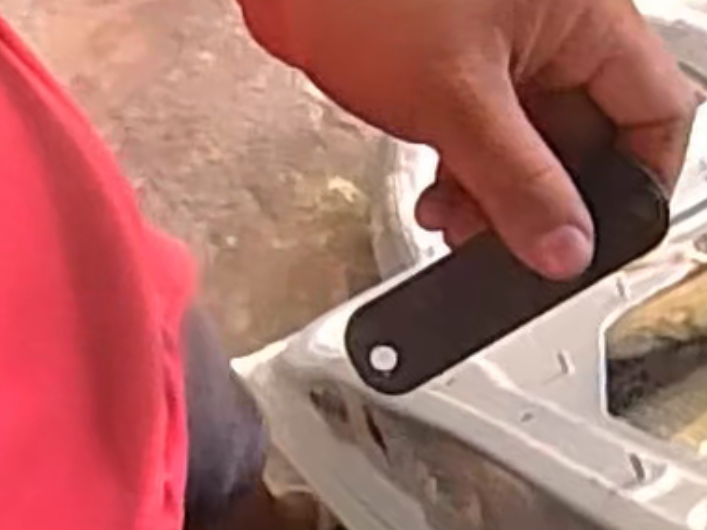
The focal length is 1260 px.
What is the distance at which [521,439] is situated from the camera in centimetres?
77.7

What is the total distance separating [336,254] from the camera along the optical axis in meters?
1.57

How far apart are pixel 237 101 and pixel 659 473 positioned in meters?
1.10

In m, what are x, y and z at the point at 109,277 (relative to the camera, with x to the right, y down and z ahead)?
(-0.076, 0.004, 0.393)

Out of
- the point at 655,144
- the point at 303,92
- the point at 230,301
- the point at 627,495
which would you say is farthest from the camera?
the point at 303,92

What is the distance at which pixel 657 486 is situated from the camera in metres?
0.67

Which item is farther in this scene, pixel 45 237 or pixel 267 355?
pixel 267 355

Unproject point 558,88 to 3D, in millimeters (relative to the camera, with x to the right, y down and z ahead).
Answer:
(61, -52, 373)

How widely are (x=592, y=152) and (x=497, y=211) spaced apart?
0.04 metres

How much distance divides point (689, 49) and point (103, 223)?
126.8 cm

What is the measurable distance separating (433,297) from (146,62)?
136.4cm

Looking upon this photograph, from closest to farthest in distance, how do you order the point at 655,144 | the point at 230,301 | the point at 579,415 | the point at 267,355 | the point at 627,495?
the point at 655,144
the point at 627,495
the point at 579,415
the point at 267,355
the point at 230,301

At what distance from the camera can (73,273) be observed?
1.214 ft

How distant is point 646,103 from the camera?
14.38 inches

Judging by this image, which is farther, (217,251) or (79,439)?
(217,251)

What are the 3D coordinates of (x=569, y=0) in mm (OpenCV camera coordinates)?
(60, -73, 349)

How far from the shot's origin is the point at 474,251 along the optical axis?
0.38 metres

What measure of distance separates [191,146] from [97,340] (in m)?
1.29

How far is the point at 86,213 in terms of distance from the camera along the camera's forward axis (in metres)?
0.39

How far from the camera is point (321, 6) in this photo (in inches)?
13.80

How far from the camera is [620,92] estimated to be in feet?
1.20

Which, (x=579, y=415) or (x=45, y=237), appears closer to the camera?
(x=45, y=237)

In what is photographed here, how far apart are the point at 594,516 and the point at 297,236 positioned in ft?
3.19
